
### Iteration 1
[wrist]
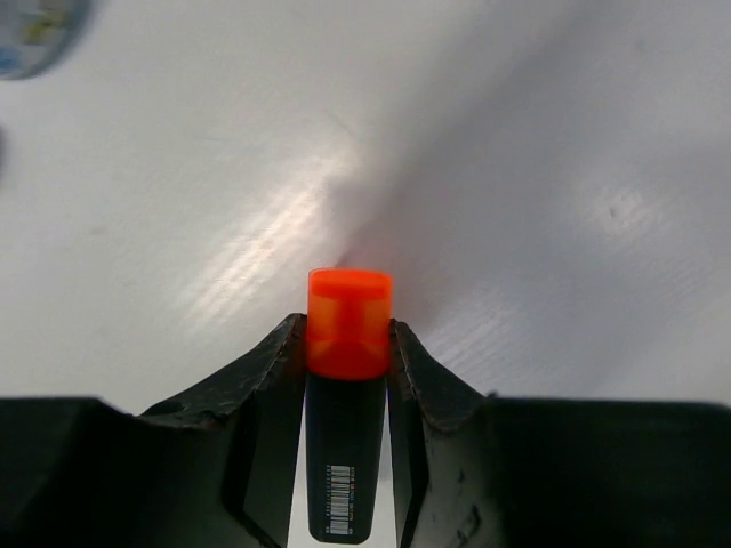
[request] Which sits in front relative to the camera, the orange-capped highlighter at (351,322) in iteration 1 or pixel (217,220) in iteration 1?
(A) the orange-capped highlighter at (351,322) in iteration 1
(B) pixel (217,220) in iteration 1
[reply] A

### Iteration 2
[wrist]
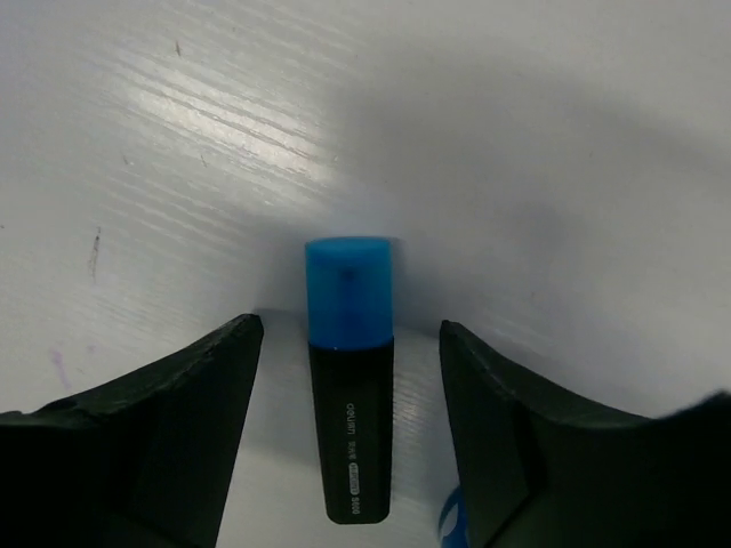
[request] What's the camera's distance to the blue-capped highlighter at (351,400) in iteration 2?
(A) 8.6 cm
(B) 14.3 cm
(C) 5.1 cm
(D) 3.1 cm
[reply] B
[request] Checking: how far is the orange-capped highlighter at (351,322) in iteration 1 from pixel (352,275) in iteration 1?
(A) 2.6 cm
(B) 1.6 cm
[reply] B

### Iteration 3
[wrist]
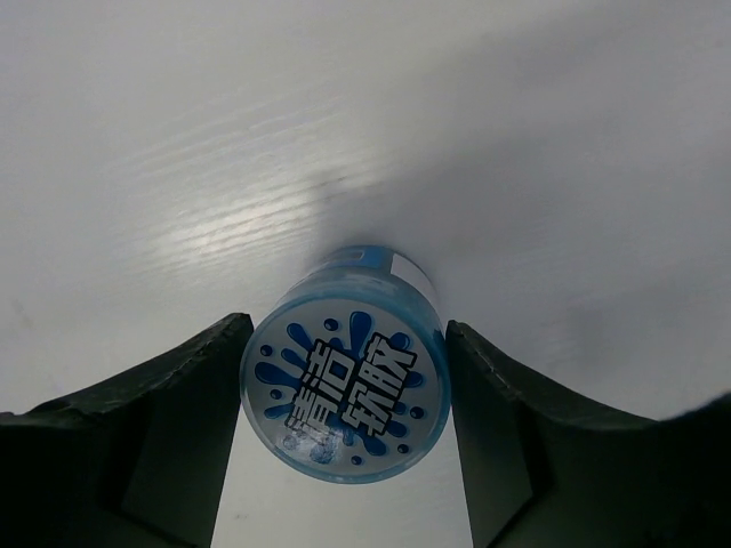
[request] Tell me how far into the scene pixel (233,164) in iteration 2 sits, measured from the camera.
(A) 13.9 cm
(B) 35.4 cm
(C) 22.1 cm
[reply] A
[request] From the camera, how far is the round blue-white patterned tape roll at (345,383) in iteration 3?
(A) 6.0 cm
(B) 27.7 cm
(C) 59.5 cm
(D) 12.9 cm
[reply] D
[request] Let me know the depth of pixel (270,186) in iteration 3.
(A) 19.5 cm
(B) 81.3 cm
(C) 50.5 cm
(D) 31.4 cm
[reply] A
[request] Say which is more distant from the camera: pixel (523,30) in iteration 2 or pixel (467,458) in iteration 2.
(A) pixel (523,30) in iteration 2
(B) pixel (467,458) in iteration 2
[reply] A
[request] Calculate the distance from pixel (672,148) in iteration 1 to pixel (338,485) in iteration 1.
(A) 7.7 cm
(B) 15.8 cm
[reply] B
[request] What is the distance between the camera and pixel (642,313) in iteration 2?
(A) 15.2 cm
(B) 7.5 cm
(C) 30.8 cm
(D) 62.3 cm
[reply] A
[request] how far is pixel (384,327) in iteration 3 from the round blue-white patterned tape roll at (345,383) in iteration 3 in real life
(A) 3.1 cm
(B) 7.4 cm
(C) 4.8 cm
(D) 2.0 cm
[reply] D
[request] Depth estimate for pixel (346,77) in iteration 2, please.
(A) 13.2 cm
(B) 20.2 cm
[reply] A
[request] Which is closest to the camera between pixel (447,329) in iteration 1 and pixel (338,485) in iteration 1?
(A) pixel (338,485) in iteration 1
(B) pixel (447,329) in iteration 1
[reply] A
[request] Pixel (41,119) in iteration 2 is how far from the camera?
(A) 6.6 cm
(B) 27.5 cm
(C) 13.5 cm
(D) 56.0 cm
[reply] C
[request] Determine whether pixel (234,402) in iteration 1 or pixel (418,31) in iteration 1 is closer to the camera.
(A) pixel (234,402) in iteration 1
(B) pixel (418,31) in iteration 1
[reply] A
